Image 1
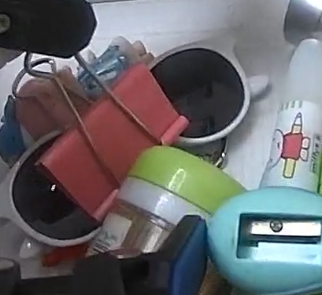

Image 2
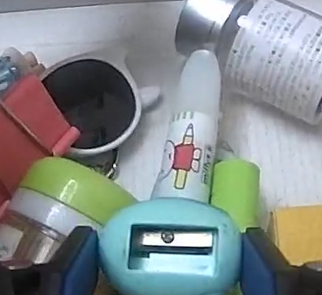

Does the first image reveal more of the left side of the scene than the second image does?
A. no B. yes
B.
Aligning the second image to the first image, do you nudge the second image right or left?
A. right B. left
A.
